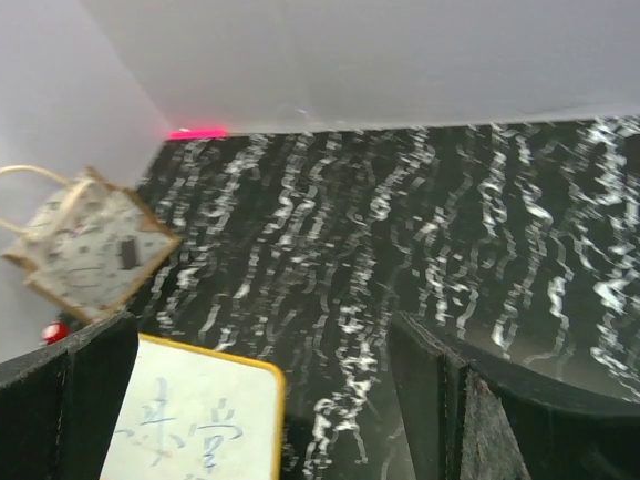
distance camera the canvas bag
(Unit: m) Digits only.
0.697
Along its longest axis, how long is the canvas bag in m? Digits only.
0.305
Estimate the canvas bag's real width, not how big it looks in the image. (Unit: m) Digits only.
0.191
